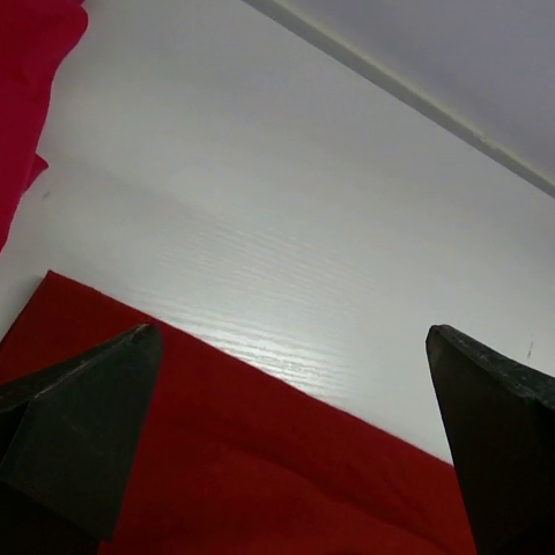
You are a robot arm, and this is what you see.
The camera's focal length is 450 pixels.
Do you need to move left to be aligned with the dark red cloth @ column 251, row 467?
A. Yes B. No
A. Yes
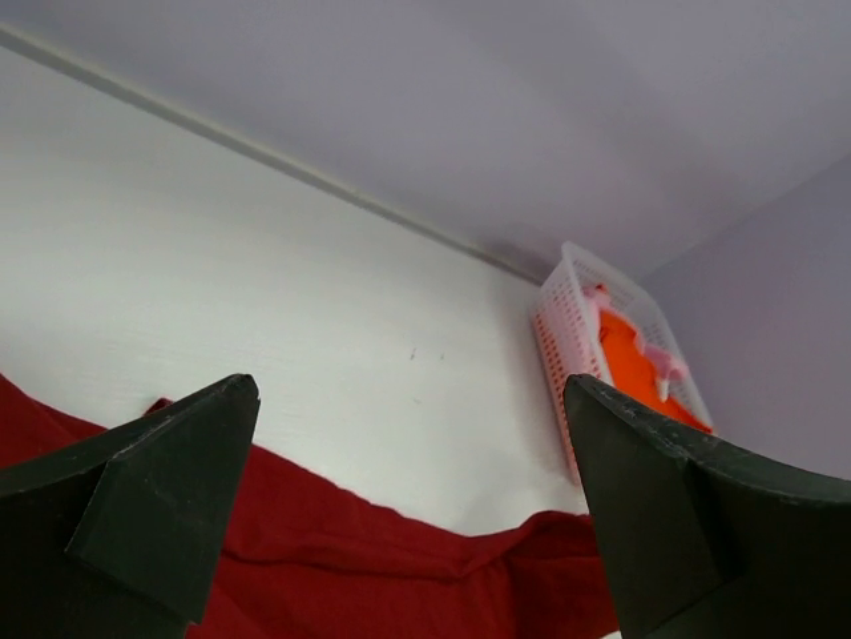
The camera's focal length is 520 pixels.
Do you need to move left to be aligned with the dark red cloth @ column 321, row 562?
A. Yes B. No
A. Yes
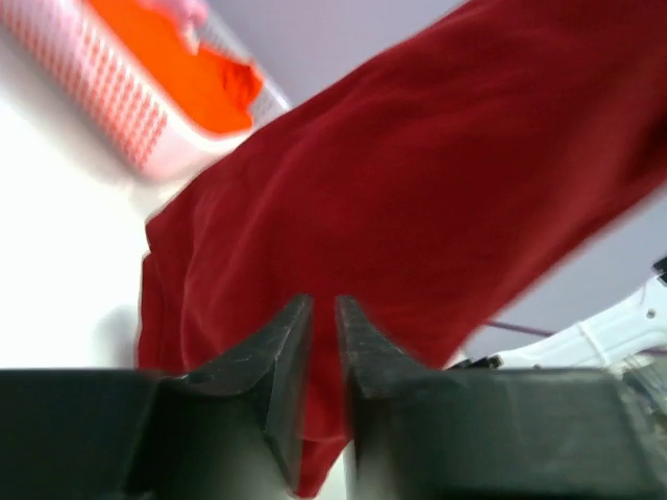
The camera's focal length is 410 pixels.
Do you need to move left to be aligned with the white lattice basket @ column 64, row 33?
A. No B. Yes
B. Yes
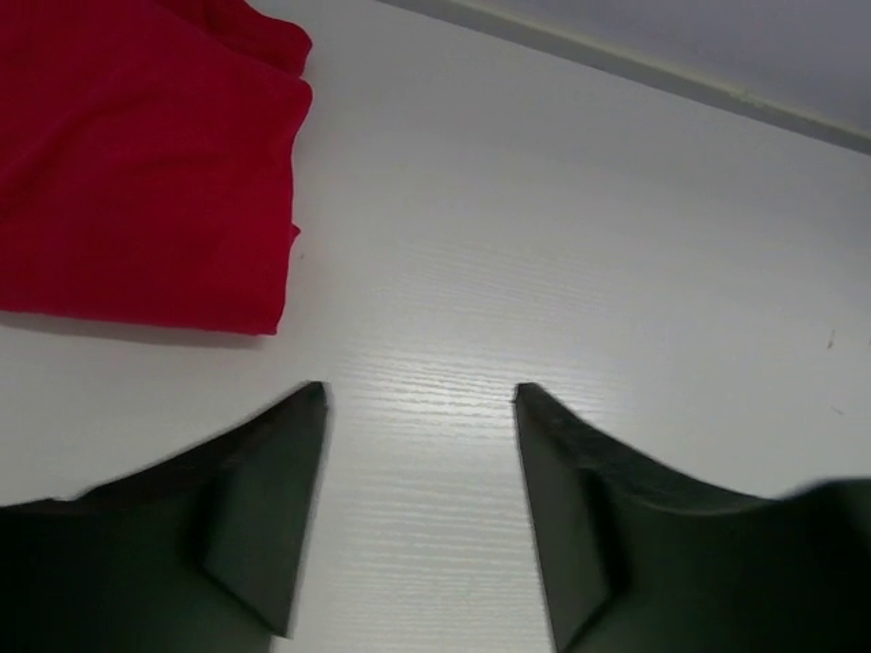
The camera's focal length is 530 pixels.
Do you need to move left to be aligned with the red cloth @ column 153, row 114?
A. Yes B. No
A. Yes
